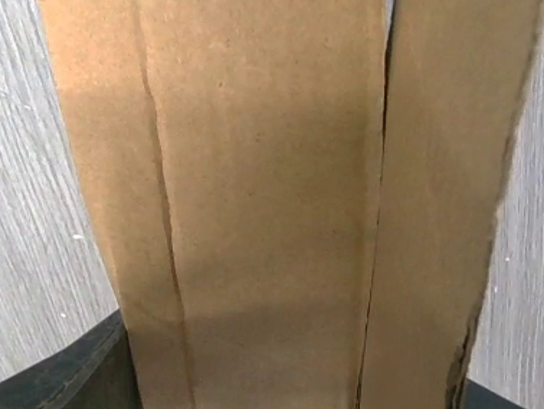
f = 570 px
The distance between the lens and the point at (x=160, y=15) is 99 mm.
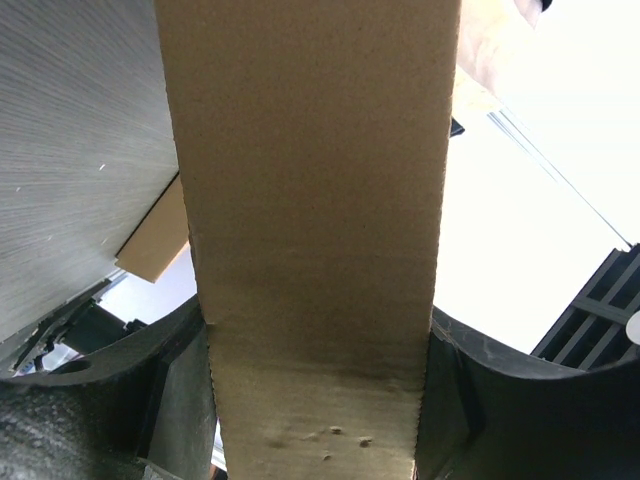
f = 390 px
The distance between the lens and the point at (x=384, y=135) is 75 mm.
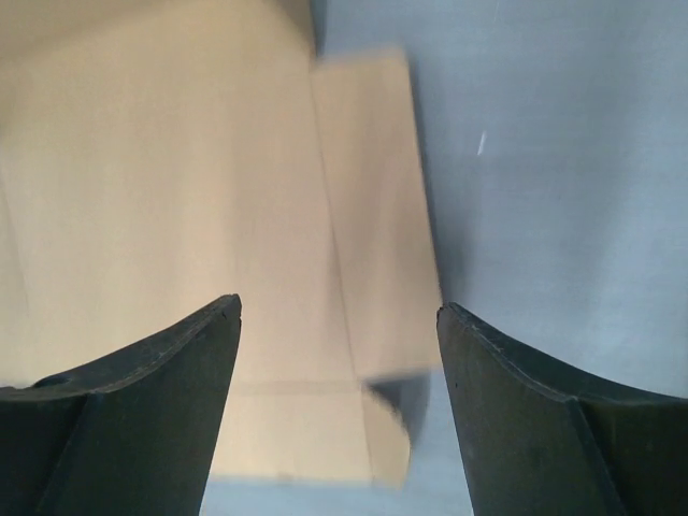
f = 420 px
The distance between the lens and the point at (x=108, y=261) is 289 mm.
